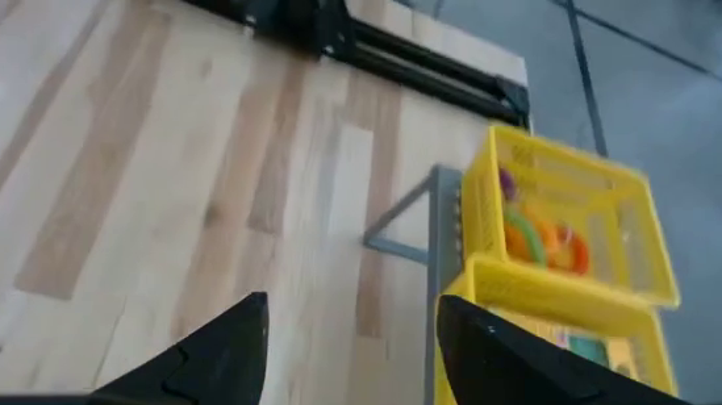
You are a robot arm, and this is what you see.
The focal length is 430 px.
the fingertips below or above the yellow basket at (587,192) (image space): below
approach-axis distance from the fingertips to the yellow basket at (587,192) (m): 0.243
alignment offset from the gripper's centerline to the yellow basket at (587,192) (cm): right by 21.2 and down by 3.2
